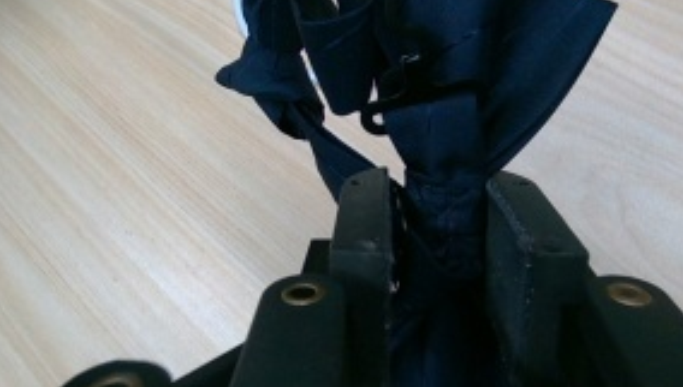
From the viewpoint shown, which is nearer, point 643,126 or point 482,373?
point 482,373

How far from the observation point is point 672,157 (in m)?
0.191

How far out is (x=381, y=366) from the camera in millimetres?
73

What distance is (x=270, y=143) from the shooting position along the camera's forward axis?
0.797ft

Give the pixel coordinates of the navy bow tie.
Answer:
(446, 37)

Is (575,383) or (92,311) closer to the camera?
(575,383)

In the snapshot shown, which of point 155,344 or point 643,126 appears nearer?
point 643,126

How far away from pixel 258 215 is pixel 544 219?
0.556 ft

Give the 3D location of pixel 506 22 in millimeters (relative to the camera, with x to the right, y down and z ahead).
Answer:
(28, -29, 86)

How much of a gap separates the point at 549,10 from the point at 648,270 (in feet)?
0.452

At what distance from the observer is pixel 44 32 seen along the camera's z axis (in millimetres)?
308

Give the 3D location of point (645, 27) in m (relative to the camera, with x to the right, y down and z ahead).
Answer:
(0.129, -0.071, 0.209)

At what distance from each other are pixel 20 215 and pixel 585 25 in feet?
0.904

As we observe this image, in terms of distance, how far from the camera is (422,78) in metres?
0.089

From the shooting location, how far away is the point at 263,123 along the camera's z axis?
9.73 inches

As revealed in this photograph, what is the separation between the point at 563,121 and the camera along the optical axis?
20.7cm

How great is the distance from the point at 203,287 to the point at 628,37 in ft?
0.691

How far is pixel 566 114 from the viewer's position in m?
0.207
